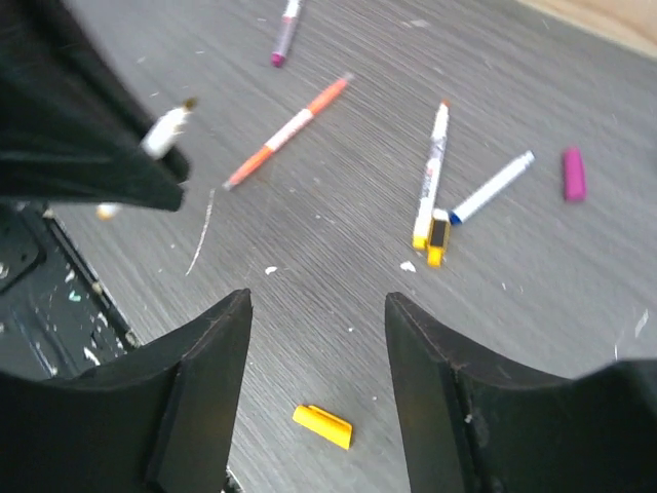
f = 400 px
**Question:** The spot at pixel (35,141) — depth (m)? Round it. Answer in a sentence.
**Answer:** The range from the camera to the spot at pixel (35,141) is 0.15 m.

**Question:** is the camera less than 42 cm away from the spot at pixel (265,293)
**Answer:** Yes.

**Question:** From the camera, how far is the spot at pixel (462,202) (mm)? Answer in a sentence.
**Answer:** The spot at pixel (462,202) has a depth from the camera of 309 mm.

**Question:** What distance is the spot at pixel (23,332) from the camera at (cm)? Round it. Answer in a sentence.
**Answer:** The spot at pixel (23,332) appears at a camera distance of 34 cm.

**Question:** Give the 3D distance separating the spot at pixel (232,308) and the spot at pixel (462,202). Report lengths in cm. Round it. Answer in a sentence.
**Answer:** The actual distance between the spot at pixel (232,308) and the spot at pixel (462,202) is close to 24 cm.

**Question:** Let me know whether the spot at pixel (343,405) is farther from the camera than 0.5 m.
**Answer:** No.

